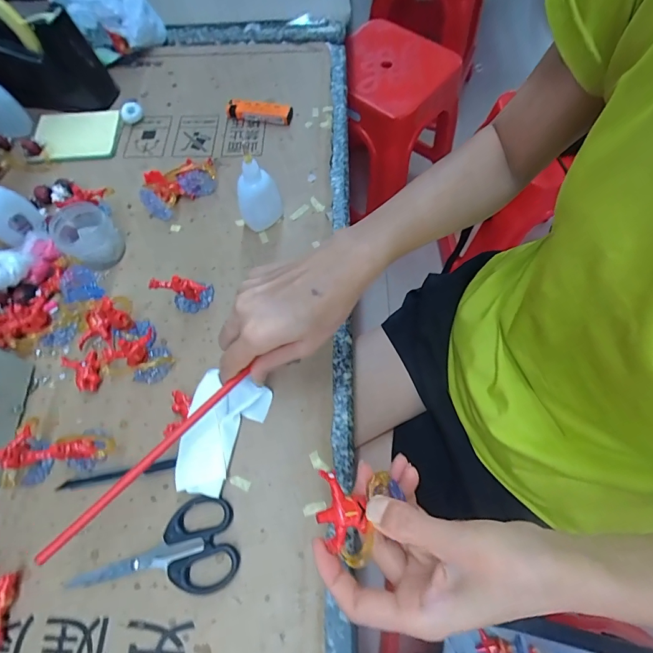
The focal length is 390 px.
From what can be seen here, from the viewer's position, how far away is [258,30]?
56.7 centimetres

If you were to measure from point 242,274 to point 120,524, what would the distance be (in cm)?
24.2

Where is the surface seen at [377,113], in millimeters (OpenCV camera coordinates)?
(115, -480, 886)

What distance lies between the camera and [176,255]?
1.350ft

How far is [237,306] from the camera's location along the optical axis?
0.27 meters

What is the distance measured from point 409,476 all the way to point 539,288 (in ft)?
0.56

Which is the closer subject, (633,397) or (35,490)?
(633,397)

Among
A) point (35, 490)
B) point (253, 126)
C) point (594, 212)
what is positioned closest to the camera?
point (594, 212)

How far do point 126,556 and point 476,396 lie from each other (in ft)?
1.12

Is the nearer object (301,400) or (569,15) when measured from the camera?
(569,15)

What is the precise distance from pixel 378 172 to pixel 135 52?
1.870 ft

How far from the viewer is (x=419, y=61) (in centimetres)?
92.5

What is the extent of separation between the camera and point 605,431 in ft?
0.92

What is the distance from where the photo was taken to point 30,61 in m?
0.48

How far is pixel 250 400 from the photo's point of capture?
335 mm

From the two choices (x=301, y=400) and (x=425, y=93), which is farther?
(x=425, y=93)

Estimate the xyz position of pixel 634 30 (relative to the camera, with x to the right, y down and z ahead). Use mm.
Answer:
(162, -156, 207)

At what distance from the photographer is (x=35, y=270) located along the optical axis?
1.285ft

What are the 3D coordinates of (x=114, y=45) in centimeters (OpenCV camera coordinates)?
(-29.8, -39.5, 55.2)

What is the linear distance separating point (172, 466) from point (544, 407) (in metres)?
0.32

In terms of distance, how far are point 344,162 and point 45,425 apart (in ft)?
1.36

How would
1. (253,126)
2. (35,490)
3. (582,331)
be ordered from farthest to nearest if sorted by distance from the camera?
(253,126) → (35,490) → (582,331)

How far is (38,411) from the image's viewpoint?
0.36 metres
